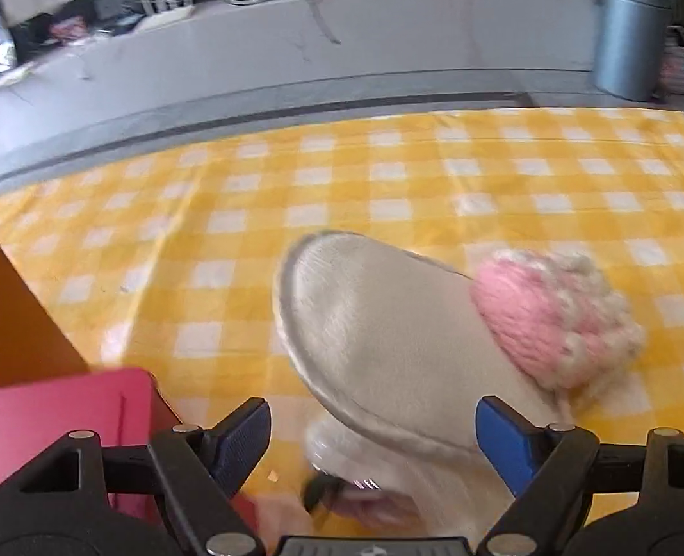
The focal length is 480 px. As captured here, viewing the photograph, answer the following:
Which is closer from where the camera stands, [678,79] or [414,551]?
[414,551]

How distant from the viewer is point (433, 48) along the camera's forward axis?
4.530 ft

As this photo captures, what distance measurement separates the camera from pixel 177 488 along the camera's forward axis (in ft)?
0.245

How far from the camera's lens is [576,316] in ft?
0.656

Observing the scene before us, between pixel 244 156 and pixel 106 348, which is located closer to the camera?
pixel 106 348

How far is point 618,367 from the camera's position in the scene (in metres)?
0.228

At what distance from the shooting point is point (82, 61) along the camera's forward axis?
1352 millimetres

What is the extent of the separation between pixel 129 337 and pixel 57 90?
5.277 ft

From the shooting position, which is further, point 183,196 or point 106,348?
point 183,196

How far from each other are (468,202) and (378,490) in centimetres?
24.4

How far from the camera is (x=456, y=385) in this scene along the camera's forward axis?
0.171 metres

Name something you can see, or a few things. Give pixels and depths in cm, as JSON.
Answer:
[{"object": "yellow checked cloth", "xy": [499, 173], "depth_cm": 36.5}, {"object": "grey bin", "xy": [631, 38], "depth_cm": 112.2}, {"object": "cream plush slipper", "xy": [390, 339], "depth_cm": 17.0}]

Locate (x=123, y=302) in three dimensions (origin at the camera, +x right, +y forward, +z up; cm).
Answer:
(-15.4, 31.2, -1.6)

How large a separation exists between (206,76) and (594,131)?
134.7 cm

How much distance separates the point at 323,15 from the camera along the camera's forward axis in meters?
1.309

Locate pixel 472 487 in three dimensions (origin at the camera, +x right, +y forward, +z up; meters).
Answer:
(0.044, 0.147, -0.071)

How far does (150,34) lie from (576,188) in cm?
145.2

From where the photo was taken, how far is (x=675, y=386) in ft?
0.714
